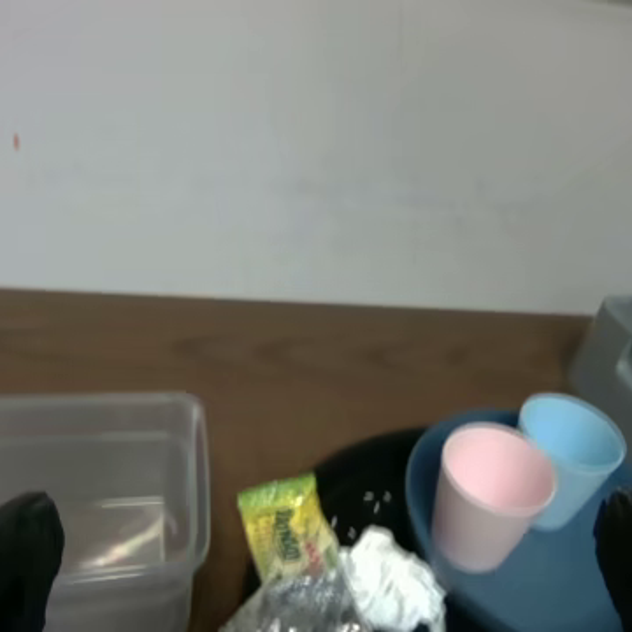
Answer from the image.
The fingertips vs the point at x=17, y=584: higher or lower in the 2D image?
higher
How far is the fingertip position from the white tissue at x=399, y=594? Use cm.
31.1 centimetres
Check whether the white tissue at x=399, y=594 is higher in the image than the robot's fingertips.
no
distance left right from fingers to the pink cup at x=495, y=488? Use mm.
right 117 millimetres
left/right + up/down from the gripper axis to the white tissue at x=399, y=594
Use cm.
right 4.5 centimetres, down 24.9 centimetres
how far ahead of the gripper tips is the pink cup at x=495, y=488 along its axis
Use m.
0.236 metres
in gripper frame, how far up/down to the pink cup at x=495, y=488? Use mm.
down 212 millimetres
